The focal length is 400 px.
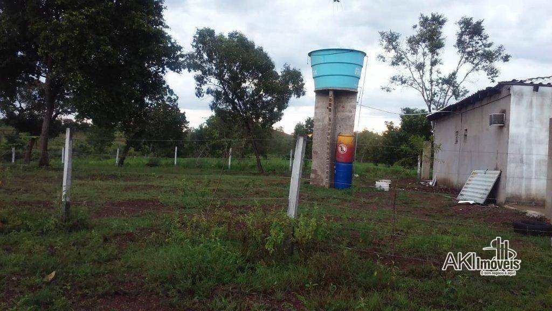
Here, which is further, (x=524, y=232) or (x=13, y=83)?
(x=13, y=83)

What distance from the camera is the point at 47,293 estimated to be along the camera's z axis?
373 centimetres

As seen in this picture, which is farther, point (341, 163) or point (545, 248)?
point (341, 163)

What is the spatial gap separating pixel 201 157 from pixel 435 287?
15.1 m

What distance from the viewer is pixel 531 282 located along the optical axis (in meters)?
4.38

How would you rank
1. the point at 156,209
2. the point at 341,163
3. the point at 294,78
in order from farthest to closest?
1. the point at 294,78
2. the point at 341,163
3. the point at 156,209

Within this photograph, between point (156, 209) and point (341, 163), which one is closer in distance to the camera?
point (156, 209)

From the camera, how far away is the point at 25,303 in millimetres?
3572

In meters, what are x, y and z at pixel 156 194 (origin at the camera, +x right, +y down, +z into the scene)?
(-3.07, 0.99, 10.25)

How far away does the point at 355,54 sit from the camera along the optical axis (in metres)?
12.2

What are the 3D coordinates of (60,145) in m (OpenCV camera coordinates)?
(-11.18, -0.52, 20.67)

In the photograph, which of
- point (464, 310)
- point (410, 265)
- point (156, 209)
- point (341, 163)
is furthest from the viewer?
point (341, 163)

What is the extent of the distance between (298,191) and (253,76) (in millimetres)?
15351

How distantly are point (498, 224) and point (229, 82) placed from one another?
46.4 ft

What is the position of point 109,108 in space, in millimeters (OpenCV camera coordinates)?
(-6757, -1888, 16125)

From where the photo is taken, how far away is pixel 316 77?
13.0m

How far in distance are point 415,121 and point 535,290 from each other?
66.9ft

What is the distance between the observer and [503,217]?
8.34m

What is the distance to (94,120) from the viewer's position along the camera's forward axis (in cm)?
1667

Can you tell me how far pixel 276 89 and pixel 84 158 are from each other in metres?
9.52

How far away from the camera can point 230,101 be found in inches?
787

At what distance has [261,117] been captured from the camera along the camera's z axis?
66.2 ft

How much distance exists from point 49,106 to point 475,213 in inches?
657
